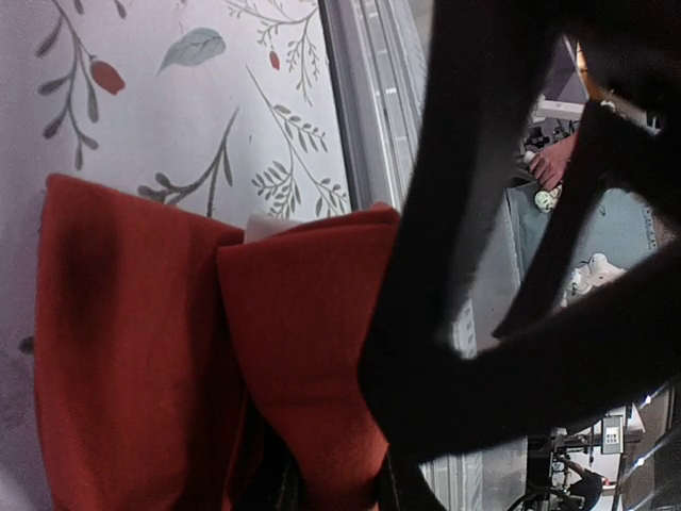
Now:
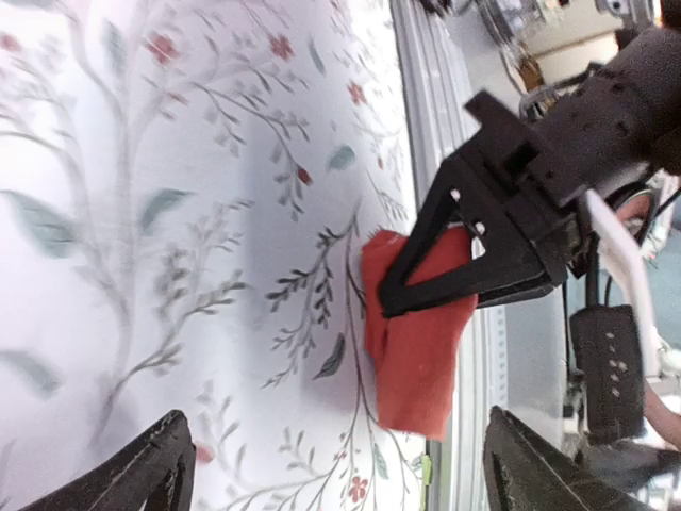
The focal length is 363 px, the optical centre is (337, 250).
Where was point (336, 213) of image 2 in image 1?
[181, 142]
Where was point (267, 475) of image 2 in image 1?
out of view
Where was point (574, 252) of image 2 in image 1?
moved
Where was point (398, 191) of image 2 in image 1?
[307, 103]
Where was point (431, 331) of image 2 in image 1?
moved
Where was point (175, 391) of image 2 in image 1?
out of view
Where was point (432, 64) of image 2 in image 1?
out of view
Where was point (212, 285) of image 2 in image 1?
out of view
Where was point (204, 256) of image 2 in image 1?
out of view
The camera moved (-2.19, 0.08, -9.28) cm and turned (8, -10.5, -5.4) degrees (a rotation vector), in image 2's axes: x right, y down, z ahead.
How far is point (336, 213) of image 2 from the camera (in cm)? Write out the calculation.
In image 1: (181, 142)
Lens distortion: too large to triangulate
Estimated depth ≈ 18.9 cm
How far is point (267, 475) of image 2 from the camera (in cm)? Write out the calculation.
In image 1: out of view, so can't triangulate
Estimated depth ≈ 13.2 cm
